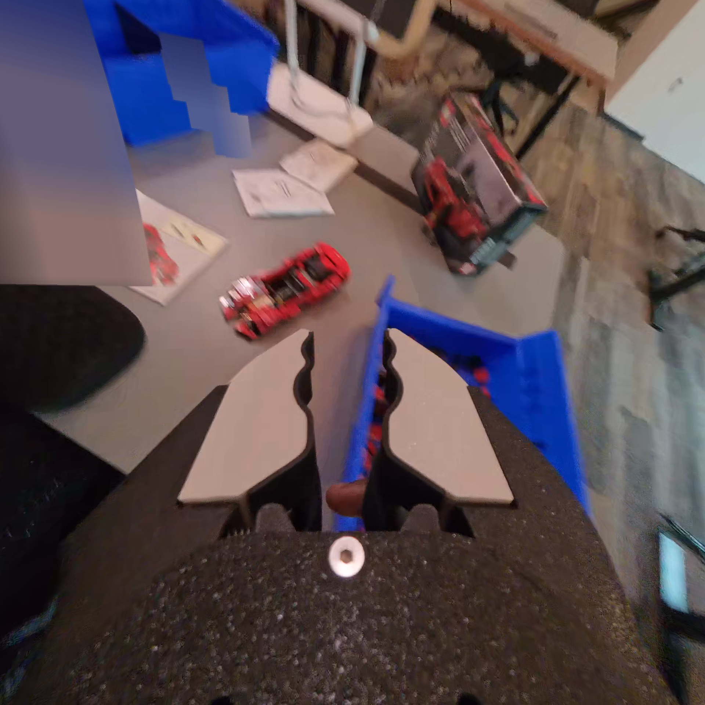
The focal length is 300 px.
Tell me how far into the scene the surface at (499, 394) sits, measured from the camera. Roughly is fine.
roughly 39cm
Verify: the surface at (678, 138) has smaller depth from the camera than the blue bin at (534, 381). (Y/N)
N
Compare the surface at (33, 401) with the car at (286, 290): which one is closer to the camera?
the surface at (33, 401)
